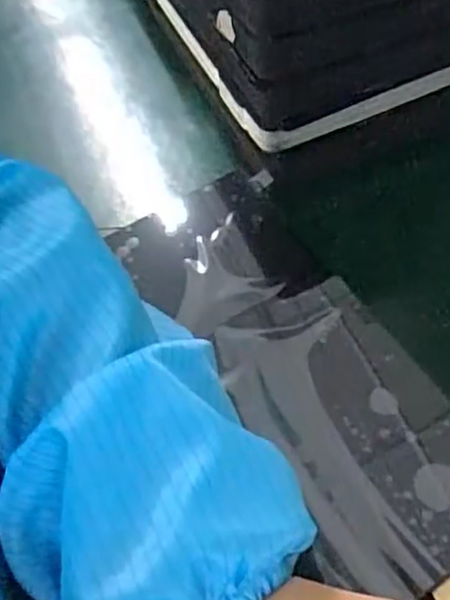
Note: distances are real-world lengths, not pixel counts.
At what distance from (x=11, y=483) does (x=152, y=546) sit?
56 mm

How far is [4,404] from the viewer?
0.257 m

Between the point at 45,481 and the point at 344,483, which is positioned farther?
the point at 344,483

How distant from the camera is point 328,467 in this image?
0.965 feet

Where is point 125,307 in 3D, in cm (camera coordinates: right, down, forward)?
(-3.9, 0.3, 27.0)

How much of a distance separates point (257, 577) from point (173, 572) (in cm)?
3.1

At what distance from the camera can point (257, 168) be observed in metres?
0.404

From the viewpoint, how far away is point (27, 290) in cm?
26.1

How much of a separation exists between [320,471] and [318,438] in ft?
0.049

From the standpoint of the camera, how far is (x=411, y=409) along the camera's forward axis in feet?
0.989

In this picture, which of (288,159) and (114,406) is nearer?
(114,406)

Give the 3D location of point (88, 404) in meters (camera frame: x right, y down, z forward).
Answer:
(-0.045, 0.035, 0.234)

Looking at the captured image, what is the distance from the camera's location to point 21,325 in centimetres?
25.8

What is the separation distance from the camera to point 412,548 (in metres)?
0.271

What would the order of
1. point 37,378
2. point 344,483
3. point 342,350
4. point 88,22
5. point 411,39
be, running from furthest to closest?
point 88,22 > point 411,39 > point 342,350 > point 344,483 > point 37,378

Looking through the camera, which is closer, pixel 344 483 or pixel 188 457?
pixel 188 457

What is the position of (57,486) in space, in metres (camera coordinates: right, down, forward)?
(-0.055, 0.063, 0.236)

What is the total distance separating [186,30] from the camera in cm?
46.5

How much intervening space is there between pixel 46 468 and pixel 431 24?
12.56 inches

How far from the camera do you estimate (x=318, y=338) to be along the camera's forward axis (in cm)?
33.2

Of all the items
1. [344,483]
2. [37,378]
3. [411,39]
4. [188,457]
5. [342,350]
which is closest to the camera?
[188,457]

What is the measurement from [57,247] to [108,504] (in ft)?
0.350

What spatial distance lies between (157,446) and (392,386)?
130 millimetres
